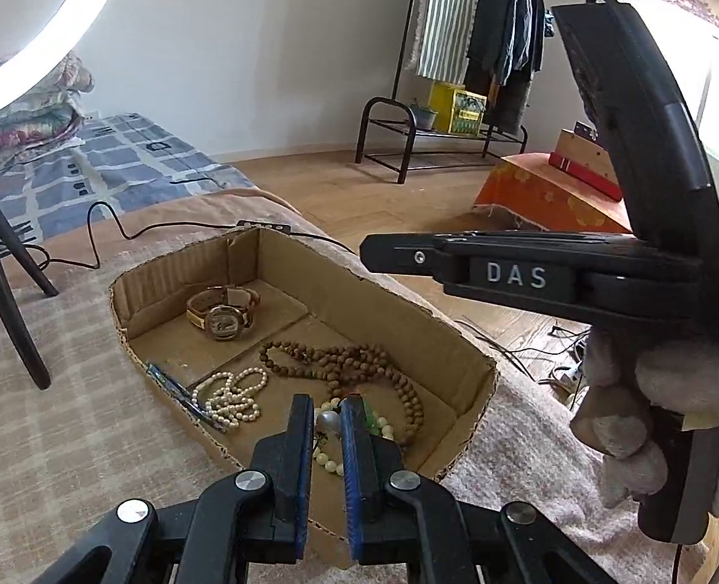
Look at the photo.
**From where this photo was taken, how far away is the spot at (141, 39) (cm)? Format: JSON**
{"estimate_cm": 104.8}

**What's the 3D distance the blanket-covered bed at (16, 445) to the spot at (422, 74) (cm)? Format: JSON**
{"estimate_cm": 198.7}

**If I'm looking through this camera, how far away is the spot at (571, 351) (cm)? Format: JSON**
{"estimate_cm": 93.8}

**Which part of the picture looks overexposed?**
The bright window area at the upper right is washed out to white.

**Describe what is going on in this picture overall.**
A gripper is held over an open cardboard container with a watch, beaded strands and a few other small items in it, resting on soft fabric. A gloved hand holds a black device marked DAS on the right. Behind it are a blue patterned bed covering, a wooden-looking floor and a dark rack with clothes hanging above it.

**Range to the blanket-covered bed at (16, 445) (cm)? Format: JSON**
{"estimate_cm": 17.1}

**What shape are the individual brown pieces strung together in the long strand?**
They are round beads.

